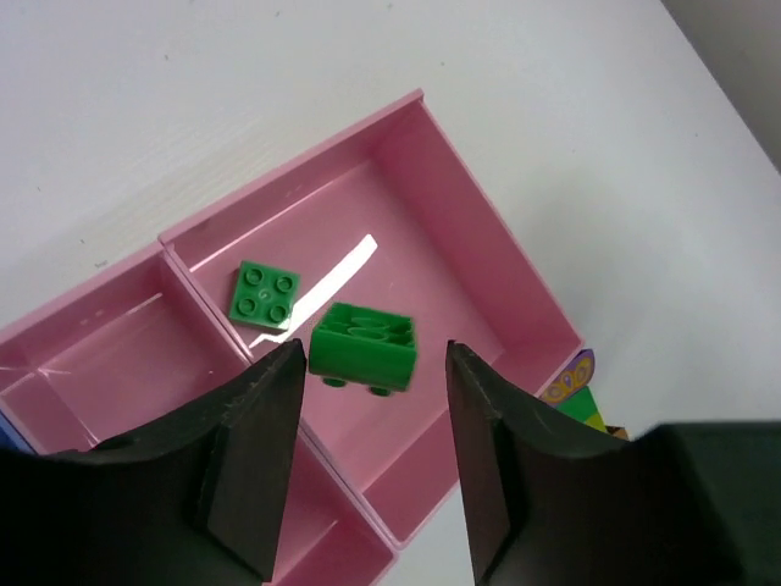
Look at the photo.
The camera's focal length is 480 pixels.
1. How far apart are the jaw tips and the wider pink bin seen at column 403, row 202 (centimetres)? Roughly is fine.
Roughly 18 cm.
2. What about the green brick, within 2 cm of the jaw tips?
Yep.
